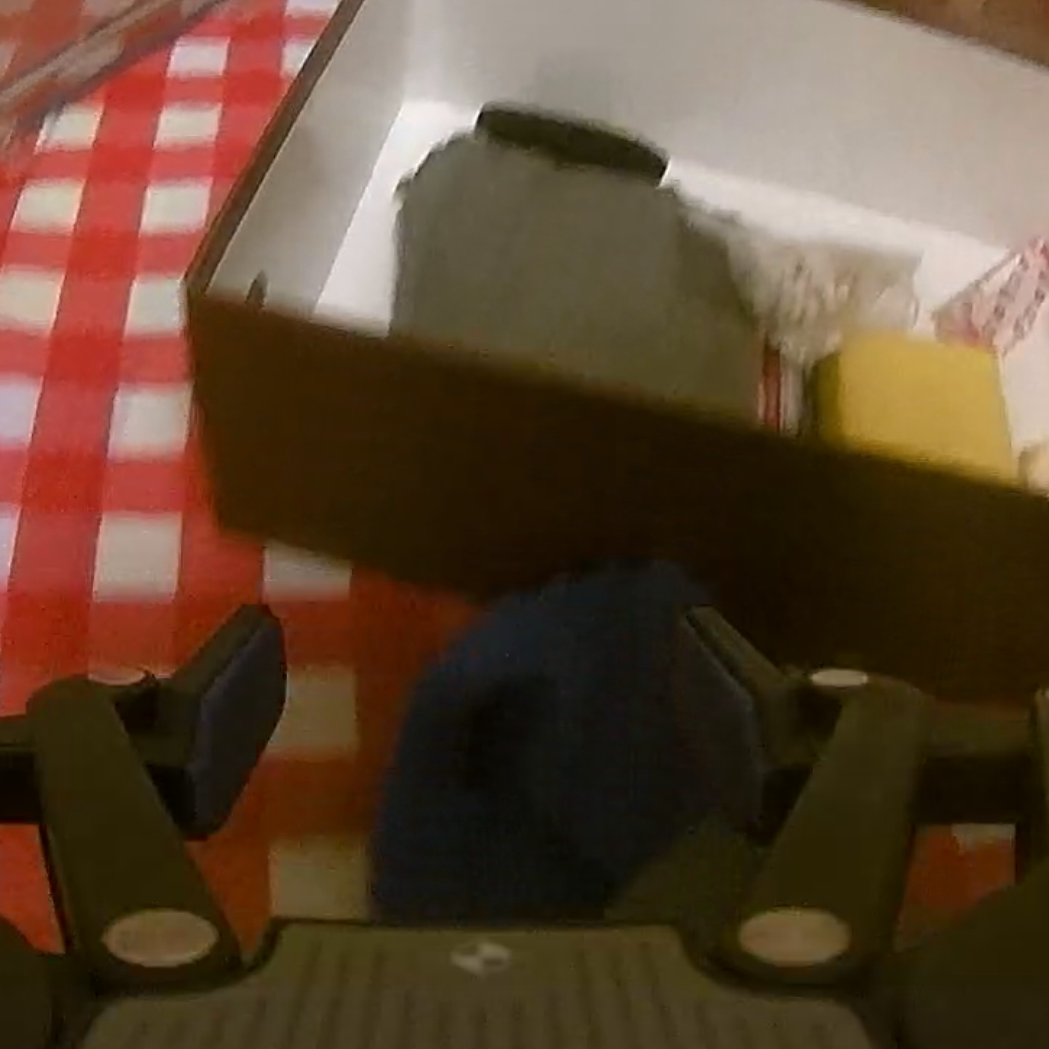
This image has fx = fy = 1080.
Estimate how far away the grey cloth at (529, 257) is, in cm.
41.1
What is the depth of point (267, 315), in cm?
25.4
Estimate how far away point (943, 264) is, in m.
0.472
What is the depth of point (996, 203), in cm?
46.1
